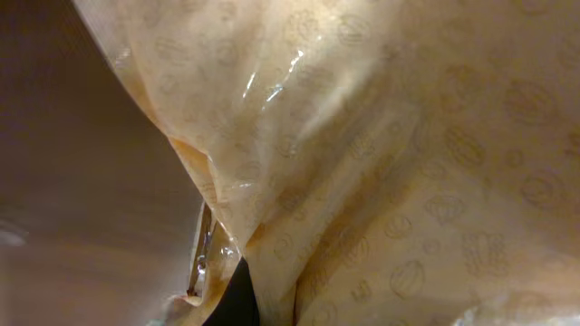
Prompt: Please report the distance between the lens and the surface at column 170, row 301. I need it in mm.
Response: 306

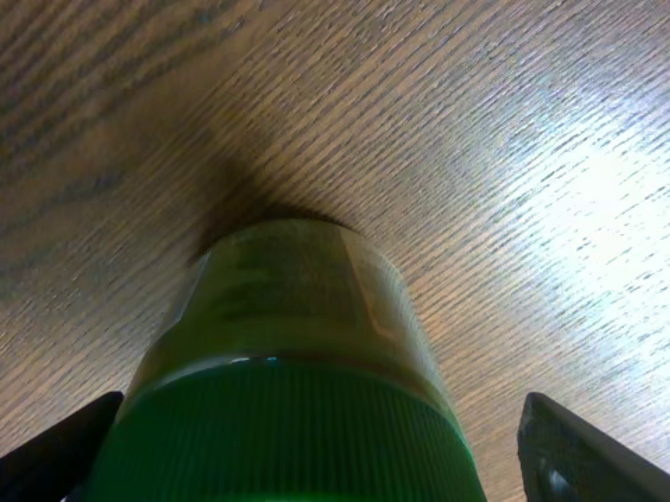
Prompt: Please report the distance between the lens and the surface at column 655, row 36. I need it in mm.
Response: 109

